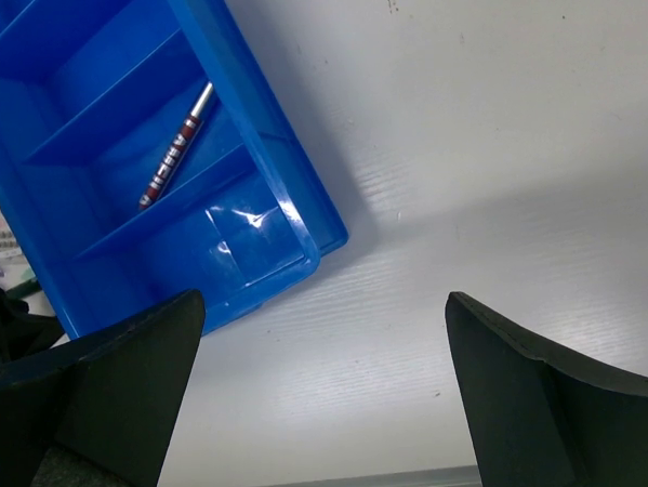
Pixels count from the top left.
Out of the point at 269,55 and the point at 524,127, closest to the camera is the point at 524,127.
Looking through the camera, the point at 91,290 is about 32.4 cm away.
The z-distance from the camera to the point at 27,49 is 33.3 cm.
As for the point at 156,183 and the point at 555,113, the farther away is the point at 156,183.
